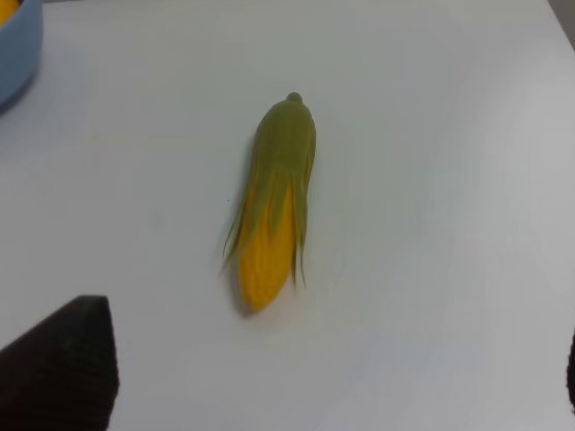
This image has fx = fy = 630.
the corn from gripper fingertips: 12.9 inches
